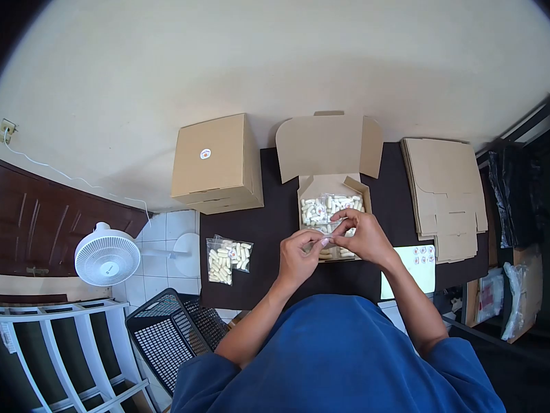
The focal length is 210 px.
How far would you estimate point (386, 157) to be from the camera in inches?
25.07

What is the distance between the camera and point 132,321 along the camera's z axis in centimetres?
68.2

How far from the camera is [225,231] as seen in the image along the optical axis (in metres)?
0.685

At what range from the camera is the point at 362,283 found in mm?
581

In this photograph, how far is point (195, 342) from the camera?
876 mm

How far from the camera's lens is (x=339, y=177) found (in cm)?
65.2

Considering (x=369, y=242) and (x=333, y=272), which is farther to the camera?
(x=333, y=272)

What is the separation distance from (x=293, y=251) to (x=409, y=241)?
430 millimetres

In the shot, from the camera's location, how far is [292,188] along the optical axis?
68.0 centimetres

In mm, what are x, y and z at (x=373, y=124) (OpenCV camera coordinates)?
(271, -235, 518)

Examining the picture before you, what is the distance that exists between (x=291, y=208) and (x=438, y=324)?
52.7 cm

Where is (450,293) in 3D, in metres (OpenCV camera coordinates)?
(1.111, 0.544, 0.916)

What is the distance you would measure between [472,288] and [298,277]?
1.038 meters

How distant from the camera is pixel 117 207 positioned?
5.452 ft

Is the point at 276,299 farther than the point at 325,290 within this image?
No

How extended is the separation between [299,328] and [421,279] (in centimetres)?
48.0

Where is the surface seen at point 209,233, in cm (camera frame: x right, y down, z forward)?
(-22.0, 8.8, 68.1)

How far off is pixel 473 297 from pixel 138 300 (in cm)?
232.2

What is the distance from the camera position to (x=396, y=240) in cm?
57.8

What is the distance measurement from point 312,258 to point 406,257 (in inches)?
15.28
